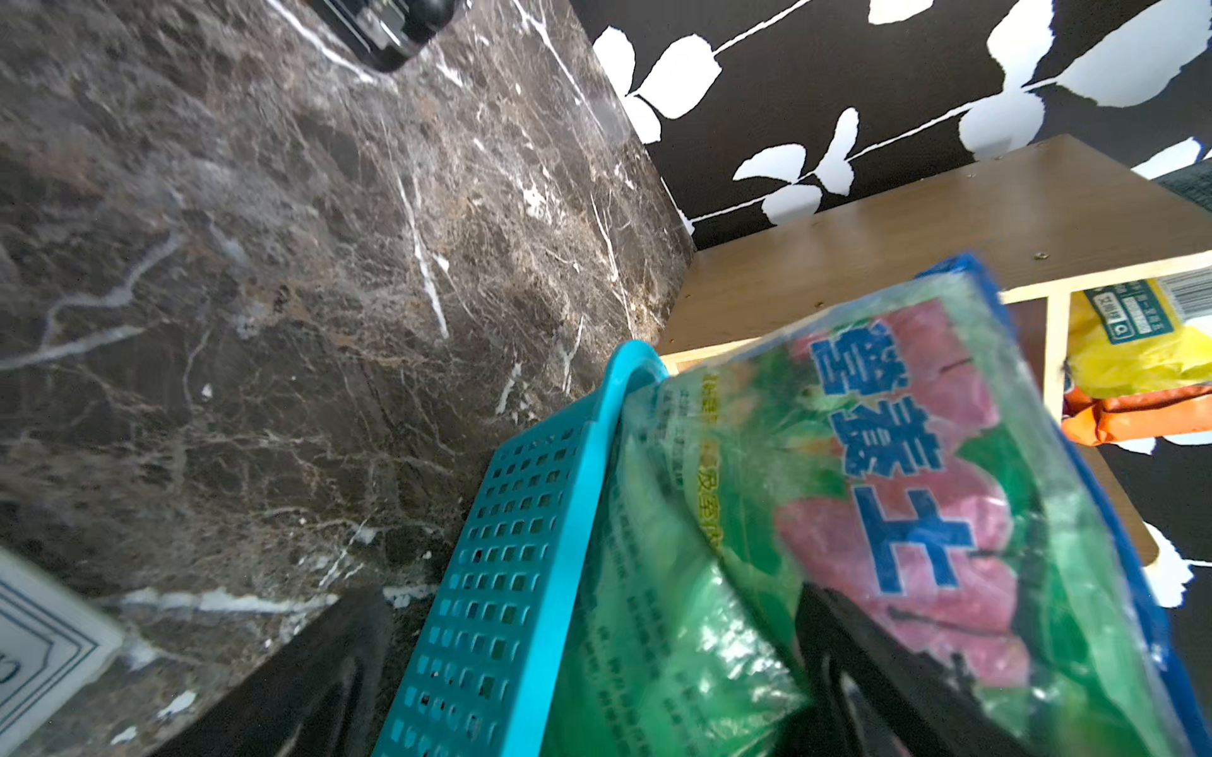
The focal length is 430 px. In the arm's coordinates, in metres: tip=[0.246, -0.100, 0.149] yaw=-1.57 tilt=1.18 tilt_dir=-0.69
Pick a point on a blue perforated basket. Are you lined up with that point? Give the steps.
Blue perforated basket: pixel (473, 700)
Where the gripper would land, going straight down: (304, 570)
Error right in the picture ≈ 0.021 m
Error up in the picture ≈ -0.032 m
Picture right, in the arm's axes = (cos(yaw), sin(yaw)) = (cos(-1.57), sin(-1.57)) = (0.001, -1.000)
Picture up, in the arm's axes = (-sin(yaw), cos(yaw)) = (1.000, 0.001)
Move = error right × picture right + error up × picture up = 0.021 × (0.001, -1.000) + (-0.032) × (1.000, 0.001) = (-0.032, -0.021) m
New position = tip + move = (0.246, -0.100) + (-0.032, -0.021) = (0.214, -0.121) m
Length of the move = √((-0.032)² + (-0.021)²) = 0.038 m
Lined up (within 0.02 m)? 0.038 ≥ 0.02, so no
